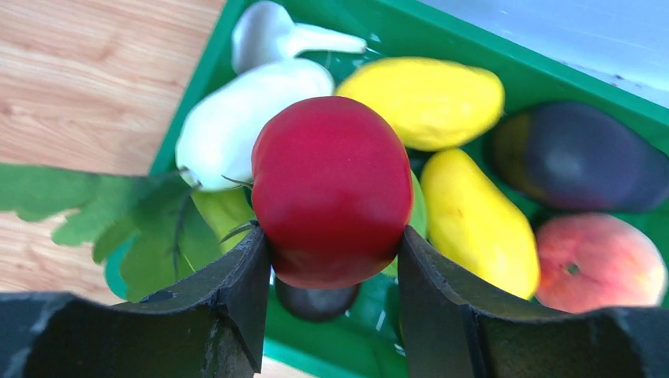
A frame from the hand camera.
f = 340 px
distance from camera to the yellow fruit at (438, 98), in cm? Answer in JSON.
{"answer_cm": 22.2}

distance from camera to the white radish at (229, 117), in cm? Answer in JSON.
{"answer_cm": 19.3}

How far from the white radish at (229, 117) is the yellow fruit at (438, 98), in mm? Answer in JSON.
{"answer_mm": 132}

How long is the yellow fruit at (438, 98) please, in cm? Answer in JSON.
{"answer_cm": 11.6}

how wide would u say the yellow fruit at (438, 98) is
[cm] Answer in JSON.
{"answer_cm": 6.0}

